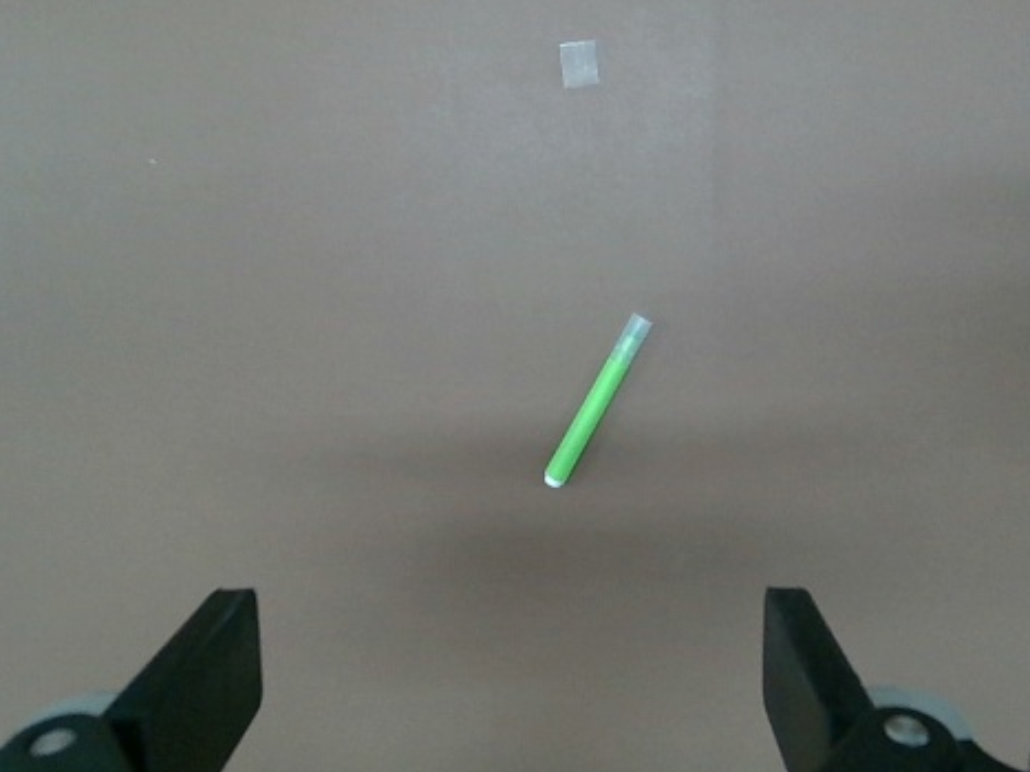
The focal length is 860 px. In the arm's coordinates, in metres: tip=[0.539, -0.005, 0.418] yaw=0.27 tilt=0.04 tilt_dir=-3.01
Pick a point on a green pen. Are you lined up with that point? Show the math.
Green pen: pixel (612, 376)
Where the gripper would land: (579, 325)
Offset right in the image: about 0.022 m
Offset up in the image: about -0.034 m
Image right, in the arm's axes = (cos(yaw), sin(yaw)) = (cos(0.27), sin(0.27)) = (0.964, 0.267)
Image up, in the arm's axes = (-sin(yaw), cos(yaw)) = (-0.267, 0.964)
Move = offset right * image right + offset up * image up = 0.022 * (0.964, 0.267) + (-0.034) * (-0.267, 0.964) = (0.030, -0.027) m
New position = tip + move = (0.539, -0.005) + (0.030, -0.027) = (0.569, -0.032) m
Distance to move = sqrt(0.030^2 + (-0.027)^2) = 0.040 m
Lined up (within 0.02 m)? 0.040 >= 0.02, so no
